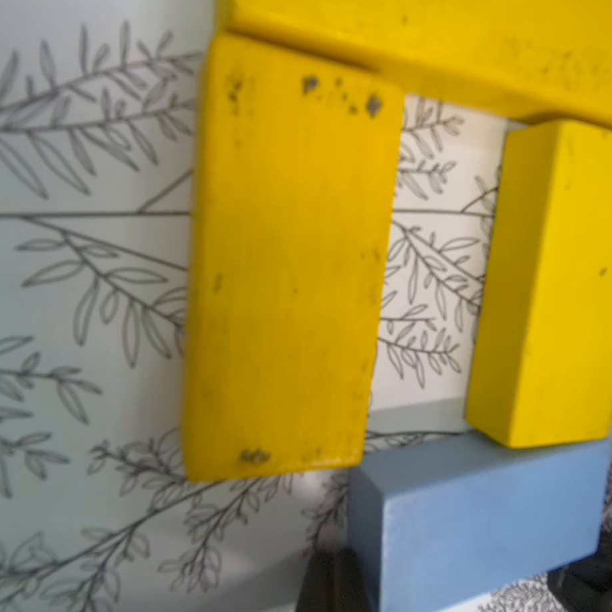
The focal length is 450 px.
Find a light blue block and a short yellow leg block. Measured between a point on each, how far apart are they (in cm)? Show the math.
Light blue block: pixel (473, 515), depth ≈ 8.9 cm
Short yellow leg block: pixel (580, 175), depth ≈ 8.5 cm
Gap in the image plane ≈ 6.4 cm
Depth gap = 8.9 − 8.5 = 0.4 cm
Straight-line distance = √(gap in the image plane² + depth gap²) = √(6.4² + 0.4²) = 6.4 cm
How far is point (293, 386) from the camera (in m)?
0.070
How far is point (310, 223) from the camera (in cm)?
6.6
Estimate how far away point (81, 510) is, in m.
0.075
